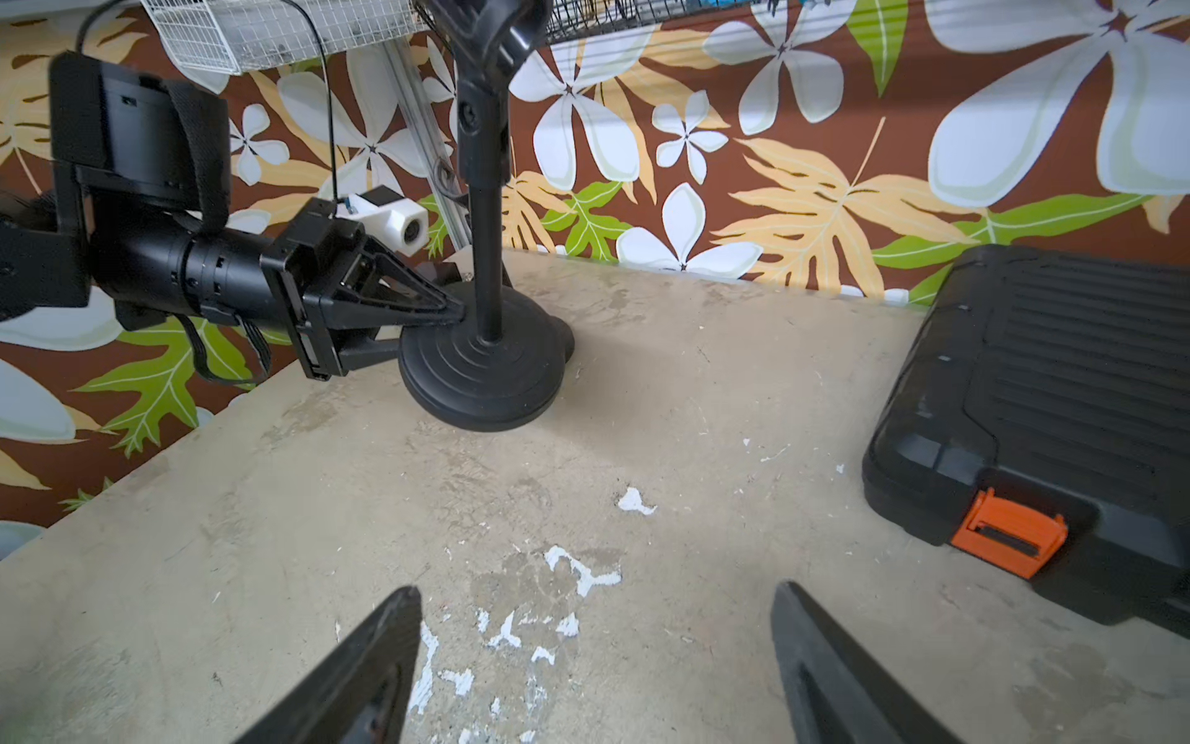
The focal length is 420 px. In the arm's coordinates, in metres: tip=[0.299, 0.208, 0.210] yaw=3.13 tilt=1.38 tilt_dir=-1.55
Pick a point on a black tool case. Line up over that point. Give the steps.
Black tool case: pixel (1026, 458)
Where the gripper would land: below the picture
Error right in the picture ≈ 0.217 m
Error up in the picture ≈ 0.110 m
Picture right, in the arm's axes = (cos(yaw), sin(yaw)) = (cos(3.13), sin(3.13)) = (-1.000, 0.012)
Picture up, in the arm's axes = (-sin(yaw), cos(yaw)) = (-0.012, -1.000)
Move = error right × picture right + error up × picture up = 0.217 × (-1.000, 0.012) + 0.110 × (-0.012, -1.000) = (-0.218, -0.107) m
New position = tip + move = (0.299, 0.208) + (-0.218, -0.107) = (0.081, 0.101) m
Distance to move = √((-0.218)² + (-0.107)²) = 0.243 m
Already lined up (within 0.02 m)? 0.243 ≥ 0.02, so no
